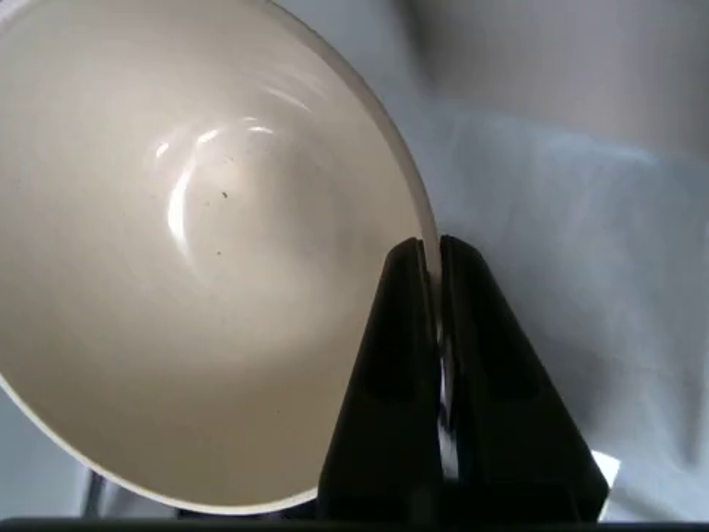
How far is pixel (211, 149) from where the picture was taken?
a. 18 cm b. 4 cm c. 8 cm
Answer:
a
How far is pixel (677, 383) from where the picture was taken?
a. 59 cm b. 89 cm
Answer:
a
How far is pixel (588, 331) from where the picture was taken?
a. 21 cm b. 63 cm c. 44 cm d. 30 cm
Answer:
b
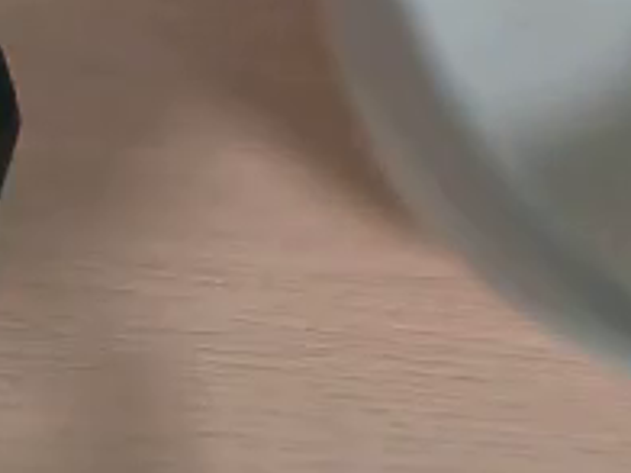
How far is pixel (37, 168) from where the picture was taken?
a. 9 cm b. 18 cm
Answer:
b
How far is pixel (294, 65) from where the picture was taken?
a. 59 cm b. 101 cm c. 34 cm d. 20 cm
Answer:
d
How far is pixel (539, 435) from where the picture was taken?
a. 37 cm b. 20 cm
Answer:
b
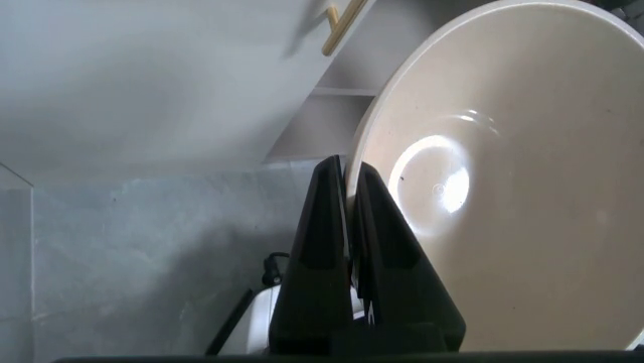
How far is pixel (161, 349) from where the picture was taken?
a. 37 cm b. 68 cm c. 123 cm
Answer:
b
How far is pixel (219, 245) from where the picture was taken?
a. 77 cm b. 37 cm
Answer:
a
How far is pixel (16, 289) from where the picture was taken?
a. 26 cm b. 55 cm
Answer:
b
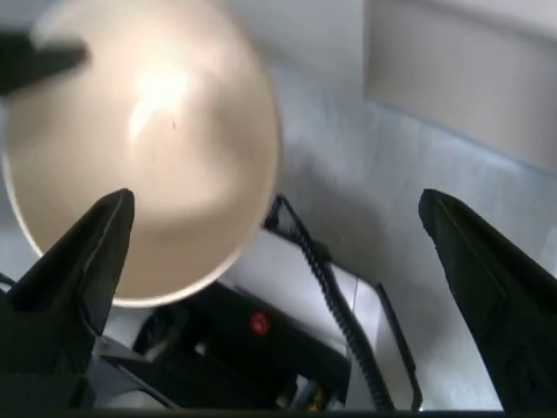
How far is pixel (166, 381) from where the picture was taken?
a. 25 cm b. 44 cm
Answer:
b
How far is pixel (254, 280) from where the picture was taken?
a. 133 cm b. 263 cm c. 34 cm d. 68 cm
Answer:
d
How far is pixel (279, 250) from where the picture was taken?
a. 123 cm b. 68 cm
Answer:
b
